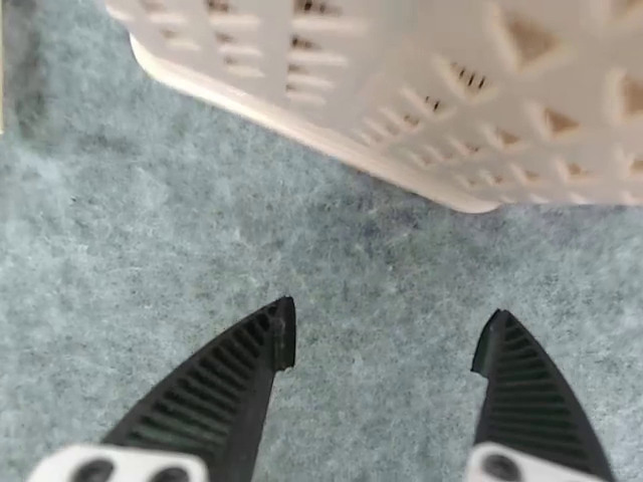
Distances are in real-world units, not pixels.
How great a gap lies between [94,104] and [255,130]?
2.08 inches

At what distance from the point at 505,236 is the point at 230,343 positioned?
111mm

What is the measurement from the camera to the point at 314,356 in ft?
0.534

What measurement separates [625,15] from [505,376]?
7.6cm

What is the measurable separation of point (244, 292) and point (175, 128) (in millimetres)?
61

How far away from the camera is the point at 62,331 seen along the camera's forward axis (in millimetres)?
152

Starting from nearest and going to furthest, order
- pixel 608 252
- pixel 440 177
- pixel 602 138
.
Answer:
pixel 602 138 < pixel 440 177 < pixel 608 252

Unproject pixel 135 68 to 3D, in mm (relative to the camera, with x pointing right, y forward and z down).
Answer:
(-65, 151, -58)

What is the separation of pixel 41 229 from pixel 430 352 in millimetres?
141

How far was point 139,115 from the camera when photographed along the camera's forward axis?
152mm

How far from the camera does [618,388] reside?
177mm

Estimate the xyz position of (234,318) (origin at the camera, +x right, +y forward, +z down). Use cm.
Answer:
(-3.4, 15.9, 2.7)

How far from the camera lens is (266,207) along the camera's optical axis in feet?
0.520

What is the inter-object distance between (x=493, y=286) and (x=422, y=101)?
0.103 m

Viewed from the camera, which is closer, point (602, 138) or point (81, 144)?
point (602, 138)

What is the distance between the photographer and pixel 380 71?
0.080 metres

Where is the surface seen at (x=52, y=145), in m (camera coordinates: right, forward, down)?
(-0.091, 0.149, -0.032)

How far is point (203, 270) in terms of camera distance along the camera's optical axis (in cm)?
15.7

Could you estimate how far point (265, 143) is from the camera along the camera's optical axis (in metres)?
0.157

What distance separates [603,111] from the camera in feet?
0.202

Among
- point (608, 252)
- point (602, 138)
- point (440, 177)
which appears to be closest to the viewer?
point (602, 138)

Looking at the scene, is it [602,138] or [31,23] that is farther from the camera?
[31,23]
